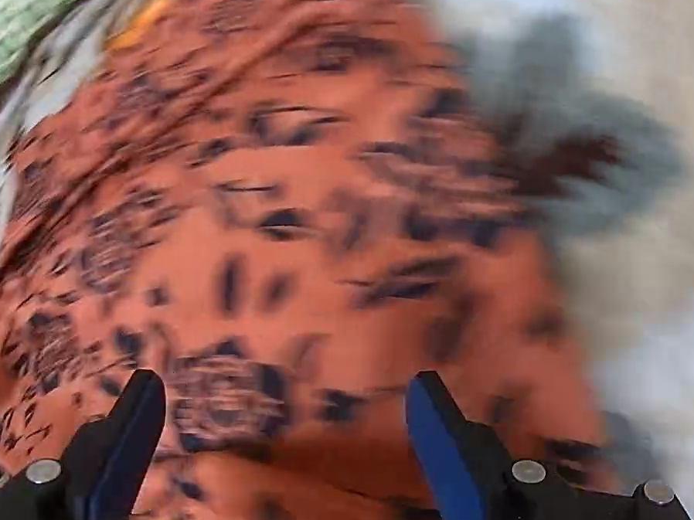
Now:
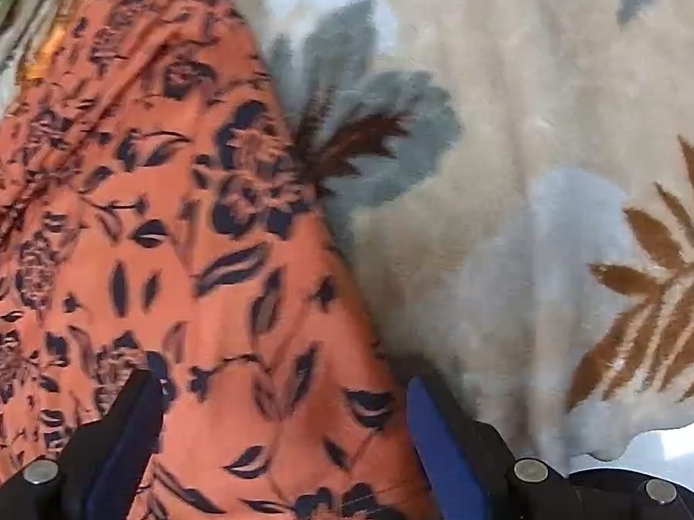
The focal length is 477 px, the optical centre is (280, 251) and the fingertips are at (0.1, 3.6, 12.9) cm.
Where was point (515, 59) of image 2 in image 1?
out of view
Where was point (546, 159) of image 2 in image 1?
out of view
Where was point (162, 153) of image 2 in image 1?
[313, 132]
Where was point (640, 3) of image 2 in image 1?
out of view
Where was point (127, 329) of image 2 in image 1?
[234, 334]
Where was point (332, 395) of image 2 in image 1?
[529, 446]
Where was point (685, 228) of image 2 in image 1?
out of view
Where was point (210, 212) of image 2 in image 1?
[384, 208]
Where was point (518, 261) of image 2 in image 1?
out of view
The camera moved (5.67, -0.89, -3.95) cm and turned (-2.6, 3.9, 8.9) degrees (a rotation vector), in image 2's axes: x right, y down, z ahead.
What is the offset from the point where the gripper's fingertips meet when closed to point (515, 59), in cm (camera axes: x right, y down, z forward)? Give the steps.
Match in image 1: out of view, so can't triangulate
Estimated depth ≈ 14.1 cm
Right of the camera ≈ 8.1 cm
Down from the camera ≈ -6.6 cm
From the fingertips = (right, down, depth) - fingertips = (8.1, -6.6, 14.1) - (0.1, 3.6, 12.9) = (8.0, -10.2, 1.2) cm
Would the fingertips close on that exact spot? no
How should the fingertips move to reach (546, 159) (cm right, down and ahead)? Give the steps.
Match in image 1: out of view, so can't triangulate
Estimated depth ≈ 13.4 cm
Right of the camera ≈ 8.5 cm
Down from the camera ≈ -2.9 cm
From the fingertips = (right, down, depth) - fingertips = (8.5, -2.9, 13.4) - (0.1, 3.6, 12.9) = (8.4, -6.5, 0.5) cm
Would the fingertips close on that exact spot? no
